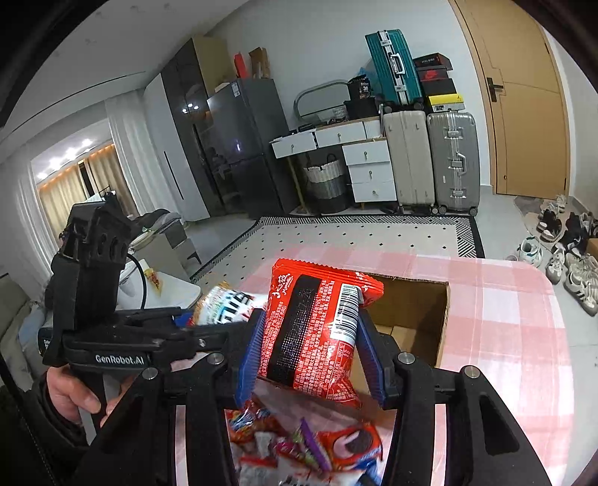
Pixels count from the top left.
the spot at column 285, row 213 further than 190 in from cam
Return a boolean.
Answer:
False
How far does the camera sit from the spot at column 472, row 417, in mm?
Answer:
Roughly 43 mm.
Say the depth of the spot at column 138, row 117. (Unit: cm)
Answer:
Roughly 258.0 cm.
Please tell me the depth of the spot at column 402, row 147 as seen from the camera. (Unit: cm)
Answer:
Around 160.0 cm.
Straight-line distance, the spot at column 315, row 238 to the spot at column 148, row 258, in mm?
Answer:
It's about 1358 mm.
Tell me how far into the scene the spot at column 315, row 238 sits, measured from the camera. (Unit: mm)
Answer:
1988 mm.
